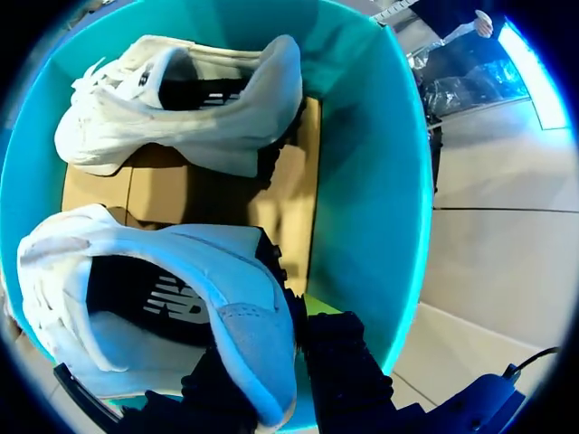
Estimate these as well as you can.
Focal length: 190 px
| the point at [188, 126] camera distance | 3.7 in. |
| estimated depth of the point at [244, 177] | 7.4 in. |
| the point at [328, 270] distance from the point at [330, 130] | 5.5 in. |
